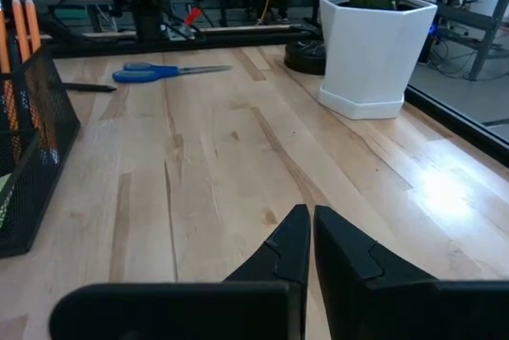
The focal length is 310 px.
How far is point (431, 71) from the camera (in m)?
2.755
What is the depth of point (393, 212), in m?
0.273
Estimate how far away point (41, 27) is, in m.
0.547
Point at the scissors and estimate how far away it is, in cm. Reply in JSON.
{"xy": [139, 72], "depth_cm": 50.2}
